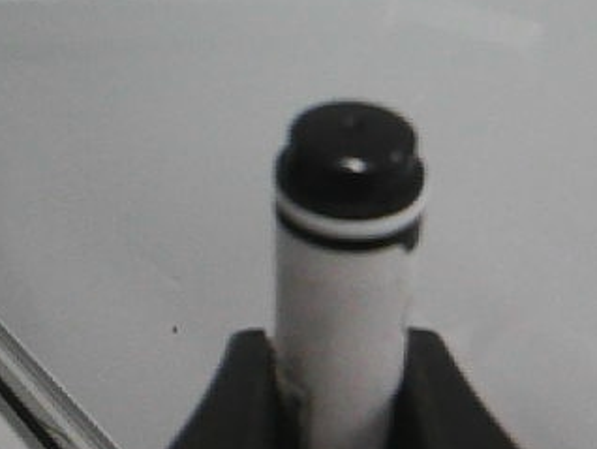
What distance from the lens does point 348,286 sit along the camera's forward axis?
0.282 feet

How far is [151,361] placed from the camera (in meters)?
0.354

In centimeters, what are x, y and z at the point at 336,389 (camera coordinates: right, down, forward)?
(0.4, 1.6, 9.3)

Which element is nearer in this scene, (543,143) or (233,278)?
(543,143)

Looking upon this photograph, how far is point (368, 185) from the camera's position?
0.081 meters

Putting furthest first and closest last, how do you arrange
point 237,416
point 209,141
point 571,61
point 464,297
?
point 209,141, point 464,297, point 571,61, point 237,416

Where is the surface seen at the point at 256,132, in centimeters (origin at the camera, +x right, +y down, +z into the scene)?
(-1.3, -2.9, 29.2)

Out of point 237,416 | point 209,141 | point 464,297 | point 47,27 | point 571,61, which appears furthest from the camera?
point 47,27

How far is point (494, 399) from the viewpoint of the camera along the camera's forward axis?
239 millimetres

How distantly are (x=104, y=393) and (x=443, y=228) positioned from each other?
18.7cm

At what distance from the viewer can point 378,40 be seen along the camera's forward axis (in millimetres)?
248

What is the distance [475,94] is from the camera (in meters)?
0.226

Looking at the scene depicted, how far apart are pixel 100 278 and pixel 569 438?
21.0 centimetres

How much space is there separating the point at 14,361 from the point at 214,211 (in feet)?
0.467

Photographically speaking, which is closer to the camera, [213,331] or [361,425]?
[361,425]

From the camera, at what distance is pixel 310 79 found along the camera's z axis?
270 mm

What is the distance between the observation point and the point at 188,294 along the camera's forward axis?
0.331m

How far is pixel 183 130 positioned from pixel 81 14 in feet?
0.251

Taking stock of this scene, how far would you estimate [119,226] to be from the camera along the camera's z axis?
0.361 metres

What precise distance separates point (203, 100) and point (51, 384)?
0.487 feet

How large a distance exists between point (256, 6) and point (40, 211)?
0.550 ft

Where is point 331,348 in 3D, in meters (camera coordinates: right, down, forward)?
(0.003, 0.012, 0.090)

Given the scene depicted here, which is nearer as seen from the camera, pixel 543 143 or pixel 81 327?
pixel 543 143
